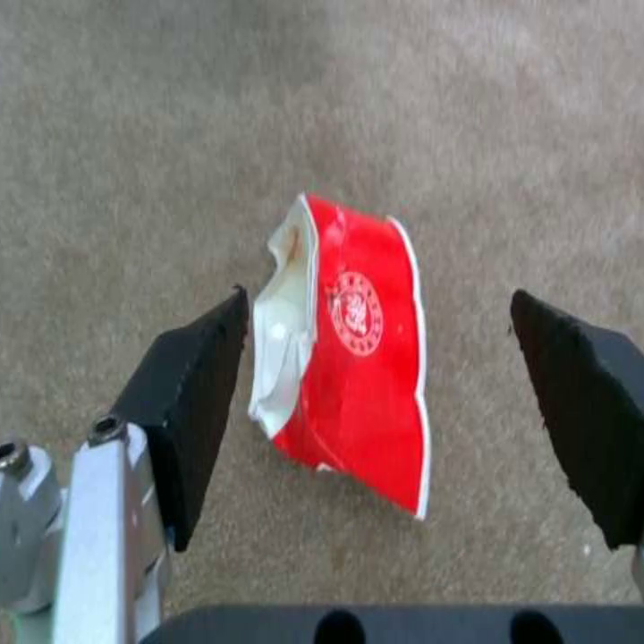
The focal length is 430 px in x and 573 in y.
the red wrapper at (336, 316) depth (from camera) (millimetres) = 241
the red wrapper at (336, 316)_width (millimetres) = 101
